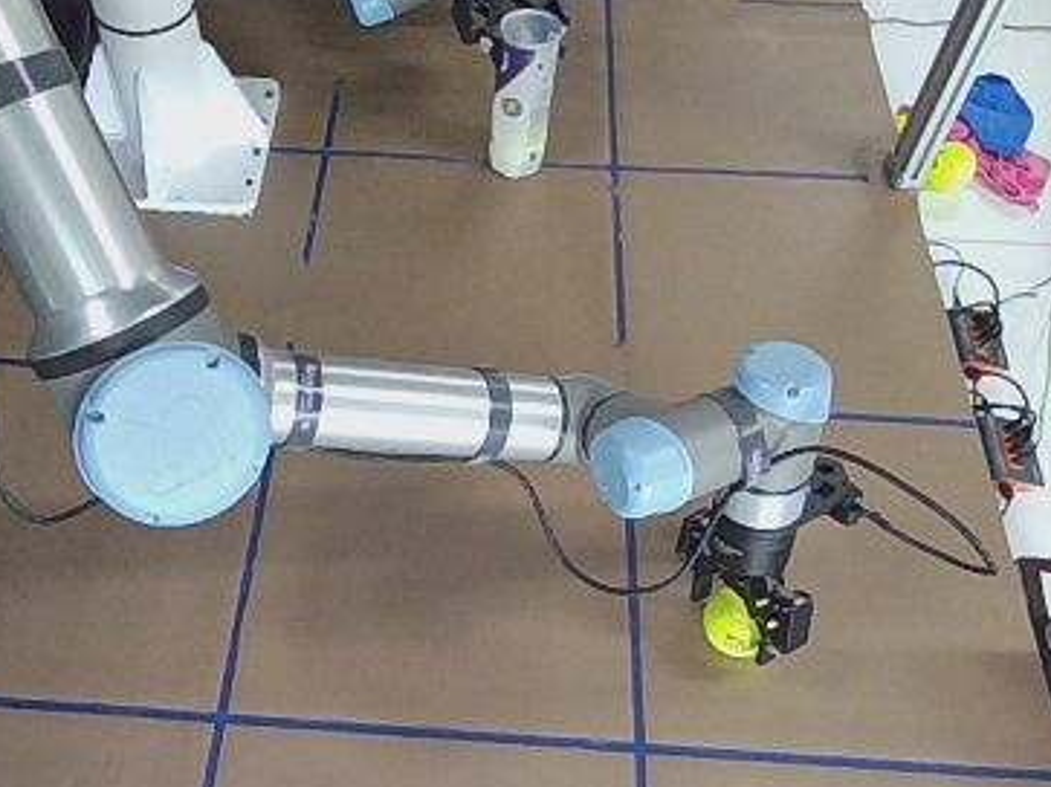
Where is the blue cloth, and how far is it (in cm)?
(994, 108), 167.9 cm
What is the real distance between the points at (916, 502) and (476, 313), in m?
0.54
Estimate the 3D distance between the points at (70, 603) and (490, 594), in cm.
42.9
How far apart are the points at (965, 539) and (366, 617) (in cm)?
63.6
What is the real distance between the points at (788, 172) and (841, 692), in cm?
74.2
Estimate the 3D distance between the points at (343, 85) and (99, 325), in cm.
104.5
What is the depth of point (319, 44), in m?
1.63
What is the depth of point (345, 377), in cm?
83.9
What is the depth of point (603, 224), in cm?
140.0
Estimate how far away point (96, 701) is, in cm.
103.2
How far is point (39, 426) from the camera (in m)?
1.22
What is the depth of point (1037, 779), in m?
0.98
